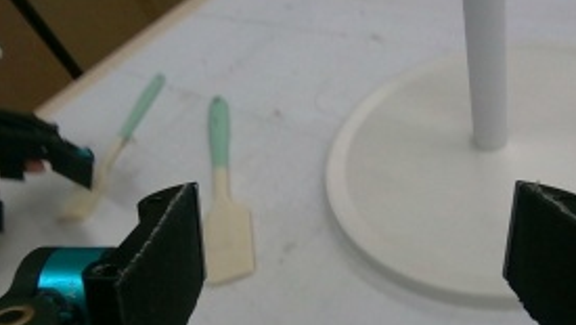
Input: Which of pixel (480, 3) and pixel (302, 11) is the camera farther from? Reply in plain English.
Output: Pixel (302, 11) is the farther one.
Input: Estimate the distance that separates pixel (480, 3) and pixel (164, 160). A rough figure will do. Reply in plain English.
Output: Somewhere around 28 cm.
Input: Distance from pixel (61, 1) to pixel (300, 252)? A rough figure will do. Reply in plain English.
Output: Approximately 188 cm.
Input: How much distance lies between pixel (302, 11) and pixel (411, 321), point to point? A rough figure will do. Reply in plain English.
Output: ~39 cm
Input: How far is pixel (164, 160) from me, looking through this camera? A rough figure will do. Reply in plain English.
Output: Approximately 40 cm.
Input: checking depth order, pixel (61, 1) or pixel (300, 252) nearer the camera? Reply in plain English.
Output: That's pixel (300, 252).
